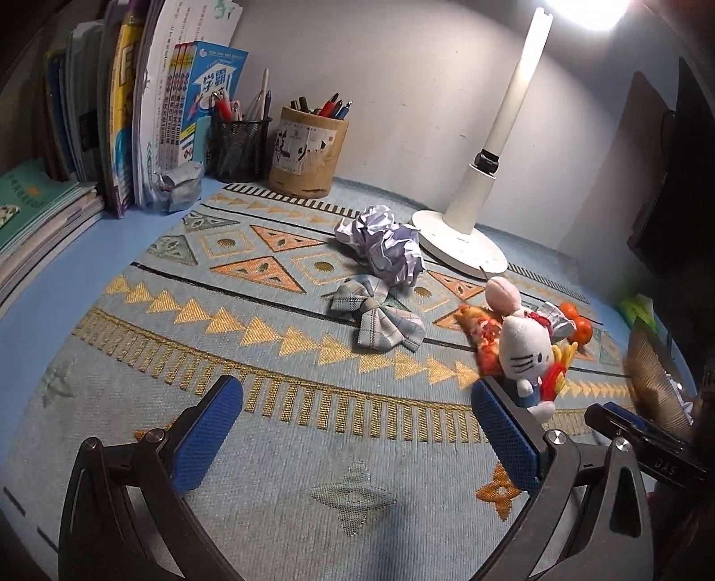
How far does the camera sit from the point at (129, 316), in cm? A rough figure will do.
Maybe 15 cm.
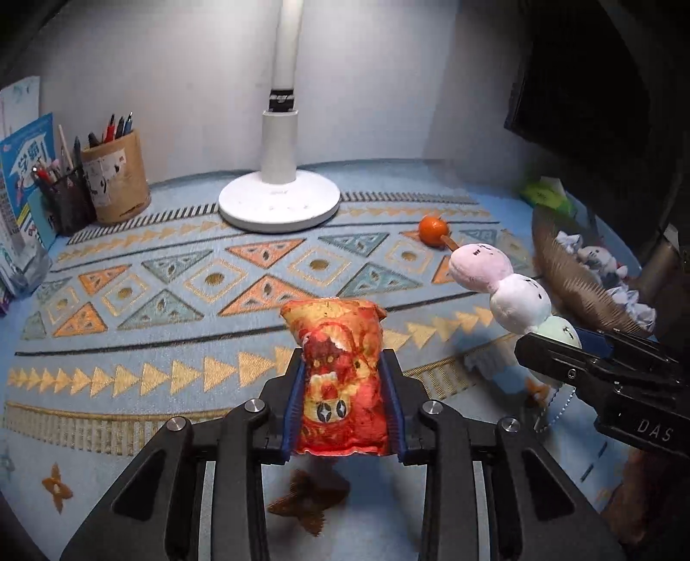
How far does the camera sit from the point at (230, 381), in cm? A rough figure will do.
Maybe 16 cm.
